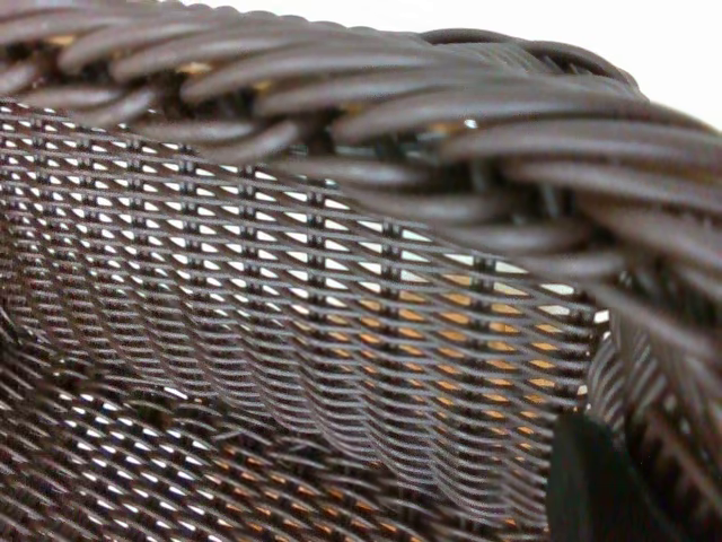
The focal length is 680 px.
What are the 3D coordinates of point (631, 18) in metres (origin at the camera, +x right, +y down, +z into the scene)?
(0.152, -0.142, 0.381)

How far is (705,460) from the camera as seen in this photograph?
108mm

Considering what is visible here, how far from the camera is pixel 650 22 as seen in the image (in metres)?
0.374

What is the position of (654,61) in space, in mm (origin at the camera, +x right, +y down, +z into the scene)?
(162, -116, 374)

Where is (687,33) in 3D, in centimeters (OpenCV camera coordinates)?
(17.3, -12.7, 36.0)

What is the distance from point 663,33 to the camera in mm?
369

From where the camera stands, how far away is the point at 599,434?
0.372 ft

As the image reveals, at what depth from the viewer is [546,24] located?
41.8cm

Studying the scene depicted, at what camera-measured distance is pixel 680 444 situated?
11.6 cm

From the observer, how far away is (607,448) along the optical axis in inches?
4.26

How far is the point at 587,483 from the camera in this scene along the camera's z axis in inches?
3.86

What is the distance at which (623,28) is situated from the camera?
385 millimetres
